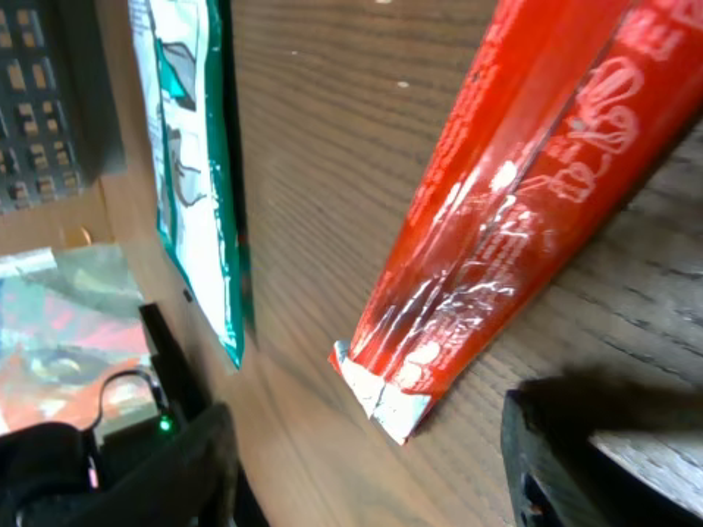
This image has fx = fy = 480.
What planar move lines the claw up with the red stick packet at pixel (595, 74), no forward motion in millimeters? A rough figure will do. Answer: Right: 29 millimeters, up: 68 millimeters
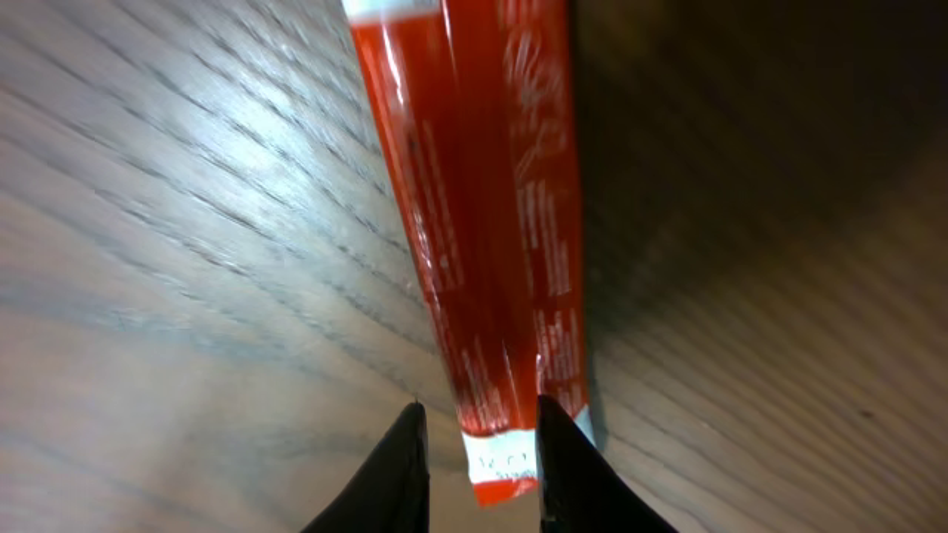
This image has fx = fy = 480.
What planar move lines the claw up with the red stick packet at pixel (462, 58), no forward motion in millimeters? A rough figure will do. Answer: Left: 1 millimeter, up: 69 millimeters
